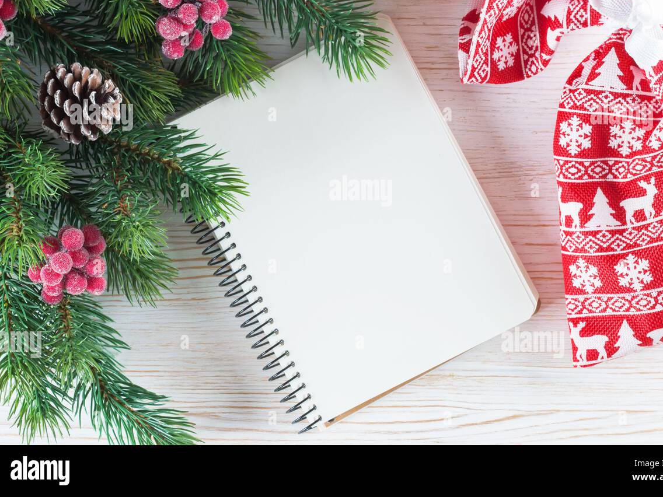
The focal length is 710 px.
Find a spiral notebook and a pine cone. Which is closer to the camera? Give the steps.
Spiral notebook: at (355, 235), depth ≈ 47.8 cm
Pine cone: at (77, 102), depth ≈ 37.7 cm
Depths: 37.7 < 47.8
Answer: pine cone
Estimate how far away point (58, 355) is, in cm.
41.8
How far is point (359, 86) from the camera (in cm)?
47.8
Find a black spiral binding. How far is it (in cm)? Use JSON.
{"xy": [254, 317], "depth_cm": 47.7}
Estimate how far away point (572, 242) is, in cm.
46.9
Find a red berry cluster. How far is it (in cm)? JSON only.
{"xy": [191, 9], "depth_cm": 38.9}
